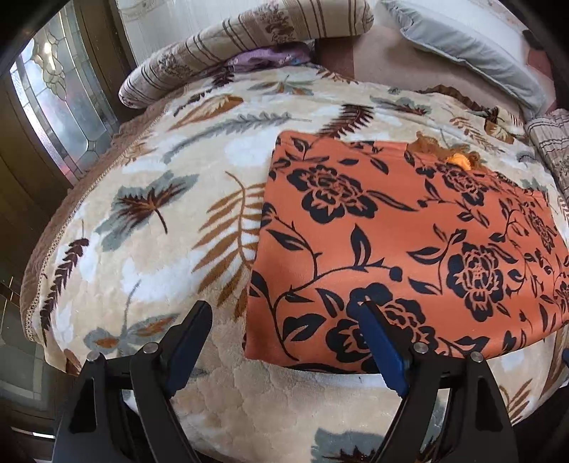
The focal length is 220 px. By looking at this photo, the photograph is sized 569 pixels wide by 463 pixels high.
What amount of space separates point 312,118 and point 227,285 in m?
0.302

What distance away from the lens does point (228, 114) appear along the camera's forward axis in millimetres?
353

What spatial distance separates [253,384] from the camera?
0.131 metres

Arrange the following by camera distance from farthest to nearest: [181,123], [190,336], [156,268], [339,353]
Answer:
[181,123] → [156,268] → [339,353] → [190,336]

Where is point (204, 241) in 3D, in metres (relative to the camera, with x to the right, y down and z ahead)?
(-0.075, -0.003, 0.197)

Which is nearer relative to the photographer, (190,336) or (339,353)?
(190,336)

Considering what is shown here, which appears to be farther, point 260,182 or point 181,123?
point 181,123

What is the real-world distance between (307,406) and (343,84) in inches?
23.16

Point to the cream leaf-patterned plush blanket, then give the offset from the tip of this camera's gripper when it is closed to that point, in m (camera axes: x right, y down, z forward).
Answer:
(149, 221), offset (-0.154, -0.061, 0.086)

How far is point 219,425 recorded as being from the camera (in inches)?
4.49

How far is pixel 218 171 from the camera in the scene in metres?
0.256

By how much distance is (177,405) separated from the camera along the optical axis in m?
0.122

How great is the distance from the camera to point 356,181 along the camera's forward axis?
195 millimetres

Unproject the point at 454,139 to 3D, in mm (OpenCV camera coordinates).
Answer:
(322, -198, 281)

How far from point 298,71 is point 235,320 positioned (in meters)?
0.585

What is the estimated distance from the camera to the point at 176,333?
8.0 cm

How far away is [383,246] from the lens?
15.5 centimetres

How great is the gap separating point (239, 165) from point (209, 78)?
449 millimetres
